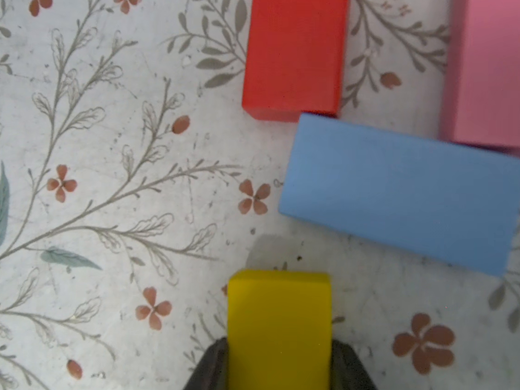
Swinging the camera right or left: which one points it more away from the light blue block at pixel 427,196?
left
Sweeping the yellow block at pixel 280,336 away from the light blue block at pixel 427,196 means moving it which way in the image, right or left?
left
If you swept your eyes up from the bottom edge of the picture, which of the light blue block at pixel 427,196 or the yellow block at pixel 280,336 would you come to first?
the yellow block
